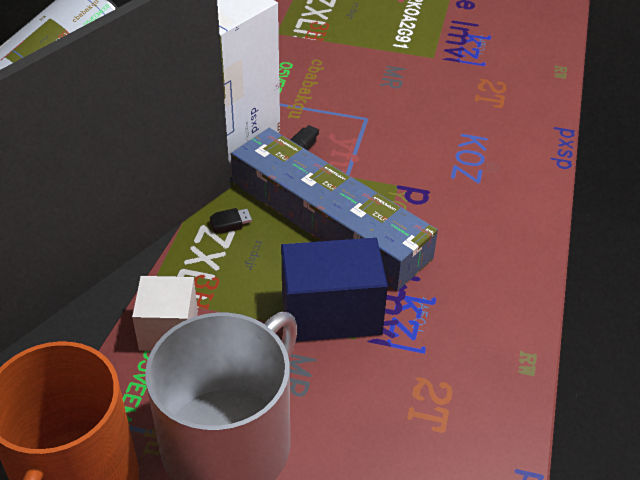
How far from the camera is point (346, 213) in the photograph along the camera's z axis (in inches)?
30.20

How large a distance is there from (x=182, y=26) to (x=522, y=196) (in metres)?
0.34

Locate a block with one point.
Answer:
(334, 288)

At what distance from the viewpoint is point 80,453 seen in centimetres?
54.7

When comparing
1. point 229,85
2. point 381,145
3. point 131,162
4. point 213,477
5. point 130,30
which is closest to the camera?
point 213,477

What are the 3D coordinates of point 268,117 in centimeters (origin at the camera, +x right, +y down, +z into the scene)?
(-4.7, -11.1, 84.6)

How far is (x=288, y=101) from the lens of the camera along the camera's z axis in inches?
36.56

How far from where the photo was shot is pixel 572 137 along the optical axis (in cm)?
89.7

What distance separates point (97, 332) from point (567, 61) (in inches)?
22.38

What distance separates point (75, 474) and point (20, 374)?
7.7 centimetres

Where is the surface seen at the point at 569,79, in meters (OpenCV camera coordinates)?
(0.257, -0.165, 0.962)

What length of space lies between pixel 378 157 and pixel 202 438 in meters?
0.38

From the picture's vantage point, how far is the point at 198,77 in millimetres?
728

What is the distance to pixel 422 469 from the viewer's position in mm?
646

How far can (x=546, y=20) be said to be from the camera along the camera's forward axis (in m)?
1.04

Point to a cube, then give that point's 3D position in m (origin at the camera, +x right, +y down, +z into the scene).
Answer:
[162,307], at (-0.116, 0.050, 0.690)

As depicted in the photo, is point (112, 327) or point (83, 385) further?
point (112, 327)

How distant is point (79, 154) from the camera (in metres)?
0.67

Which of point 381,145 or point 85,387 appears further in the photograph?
point 381,145
